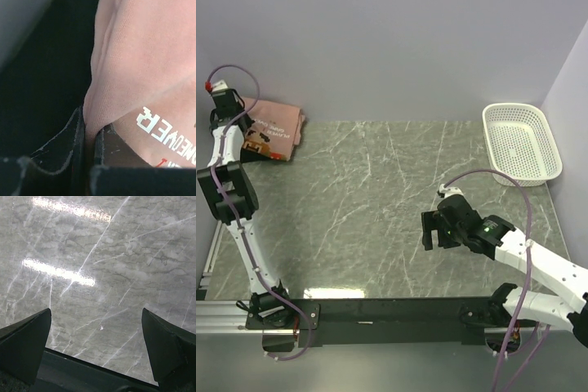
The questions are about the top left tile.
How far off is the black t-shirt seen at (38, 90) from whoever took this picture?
0.248 m
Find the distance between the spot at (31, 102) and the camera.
0.246 m
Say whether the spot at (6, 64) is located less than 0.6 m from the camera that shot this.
Yes
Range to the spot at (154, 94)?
0.150 m
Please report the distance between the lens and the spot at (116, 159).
0.079 m
